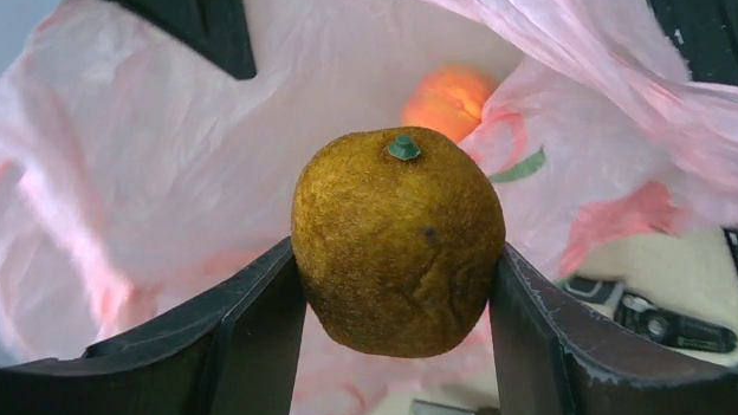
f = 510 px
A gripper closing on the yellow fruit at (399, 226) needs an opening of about 51 mm.
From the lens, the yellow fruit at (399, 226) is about 111 mm away.
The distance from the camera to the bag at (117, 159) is 275 mm.
